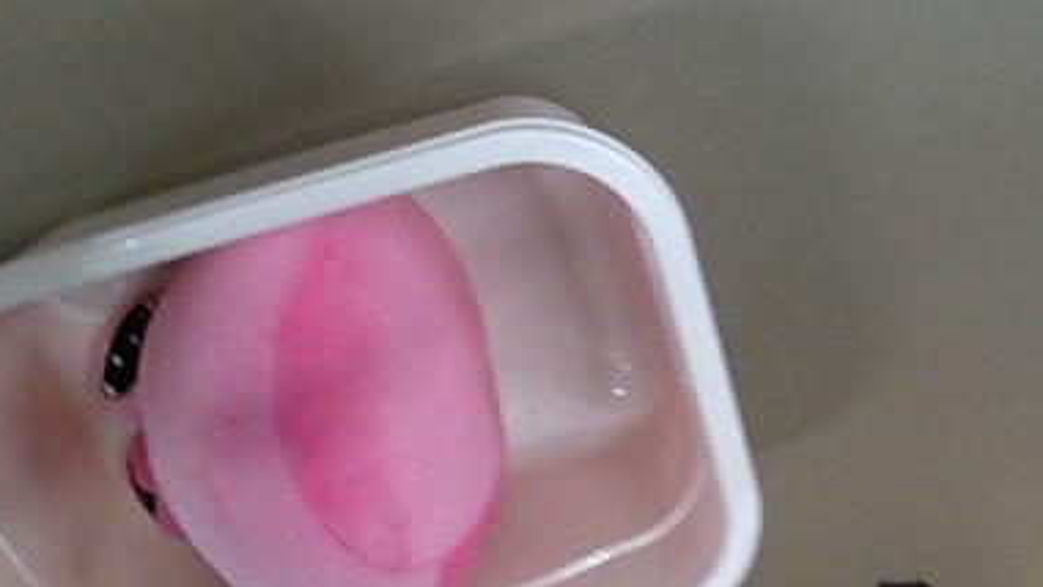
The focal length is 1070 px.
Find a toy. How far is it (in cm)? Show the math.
Location: (317, 410)
Opposite edges: (149, 482), (494, 382)
Apparent size = √((494 − 149)² + (482 − 382)²) = 359 px
True size ≈ 14.0 cm
Distance = focal length × true size ÷ apparent size = 1070 × 14.0 ÷ 359 = 41.7 cm
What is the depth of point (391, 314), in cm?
41.6
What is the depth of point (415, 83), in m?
0.499
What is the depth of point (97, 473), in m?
0.527
